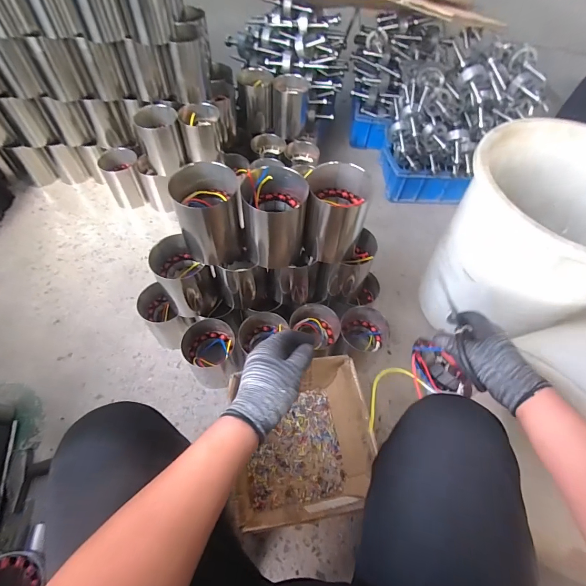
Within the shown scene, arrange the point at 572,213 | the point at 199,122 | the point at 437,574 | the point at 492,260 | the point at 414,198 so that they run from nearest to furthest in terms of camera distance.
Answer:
the point at 437,574 < the point at 492,260 < the point at 572,213 < the point at 199,122 < the point at 414,198

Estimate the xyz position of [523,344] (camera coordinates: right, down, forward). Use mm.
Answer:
(491, 111, 730)

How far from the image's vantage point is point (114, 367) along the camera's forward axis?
2.950 ft

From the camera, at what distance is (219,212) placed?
62.8 centimetres

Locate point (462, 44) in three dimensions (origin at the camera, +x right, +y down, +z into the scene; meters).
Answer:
(0.500, -0.735, 1.011)

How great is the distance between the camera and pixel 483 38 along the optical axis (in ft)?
3.123

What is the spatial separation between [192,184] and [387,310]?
2.292ft

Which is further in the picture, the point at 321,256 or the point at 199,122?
the point at 199,122

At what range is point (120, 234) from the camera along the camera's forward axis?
44.79 inches

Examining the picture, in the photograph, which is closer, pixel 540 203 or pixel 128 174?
pixel 540 203

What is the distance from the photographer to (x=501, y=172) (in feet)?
2.823

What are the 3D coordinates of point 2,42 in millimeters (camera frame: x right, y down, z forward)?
(-747, -644, 881)

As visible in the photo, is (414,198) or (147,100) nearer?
(147,100)

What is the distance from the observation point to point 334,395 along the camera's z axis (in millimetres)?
832

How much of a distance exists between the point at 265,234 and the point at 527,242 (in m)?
0.471

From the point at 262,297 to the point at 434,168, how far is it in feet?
2.560

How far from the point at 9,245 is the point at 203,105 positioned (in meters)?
0.752

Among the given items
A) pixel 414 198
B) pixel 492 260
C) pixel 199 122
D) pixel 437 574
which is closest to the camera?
pixel 437 574

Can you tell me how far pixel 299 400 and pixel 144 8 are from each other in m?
1.031

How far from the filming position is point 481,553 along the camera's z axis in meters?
0.382

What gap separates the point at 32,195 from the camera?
1.186 meters

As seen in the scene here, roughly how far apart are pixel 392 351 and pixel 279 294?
0.393m

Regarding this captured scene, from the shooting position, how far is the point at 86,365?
35.44 inches
